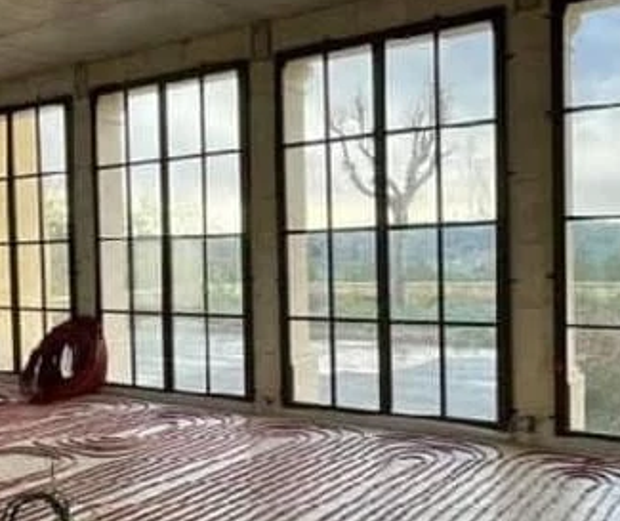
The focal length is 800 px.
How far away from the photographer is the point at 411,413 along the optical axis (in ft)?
18.5

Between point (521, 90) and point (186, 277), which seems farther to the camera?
point (186, 277)

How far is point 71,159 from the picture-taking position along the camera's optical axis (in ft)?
24.0

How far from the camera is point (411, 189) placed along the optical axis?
5.63 metres

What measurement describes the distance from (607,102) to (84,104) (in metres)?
4.43

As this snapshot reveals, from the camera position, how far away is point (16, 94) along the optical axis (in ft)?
25.1

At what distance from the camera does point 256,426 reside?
575cm

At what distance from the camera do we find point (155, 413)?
6207 mm

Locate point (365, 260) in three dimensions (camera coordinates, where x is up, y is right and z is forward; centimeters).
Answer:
(0, 38, 581)

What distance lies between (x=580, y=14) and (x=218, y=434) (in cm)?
354

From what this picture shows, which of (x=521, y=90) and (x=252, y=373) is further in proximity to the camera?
(x=252, y=373)

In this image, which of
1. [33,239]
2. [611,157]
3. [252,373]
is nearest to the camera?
[611,157]

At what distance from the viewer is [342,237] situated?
592 cm

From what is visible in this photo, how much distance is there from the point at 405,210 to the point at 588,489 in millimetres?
2215

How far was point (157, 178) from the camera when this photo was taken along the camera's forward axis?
687cm

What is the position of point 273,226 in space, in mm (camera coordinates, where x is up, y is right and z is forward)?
(258, -287, 6137)

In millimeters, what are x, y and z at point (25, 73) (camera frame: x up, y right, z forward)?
(1777, -2712, 7493)

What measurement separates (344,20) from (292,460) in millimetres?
3106

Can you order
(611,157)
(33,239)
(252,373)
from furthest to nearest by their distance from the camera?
(33,239)
(252,373)
(611,157)

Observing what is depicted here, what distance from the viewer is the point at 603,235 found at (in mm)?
5015

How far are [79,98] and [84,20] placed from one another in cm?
147

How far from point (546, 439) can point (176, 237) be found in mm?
3334

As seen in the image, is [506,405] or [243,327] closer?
[506,405]
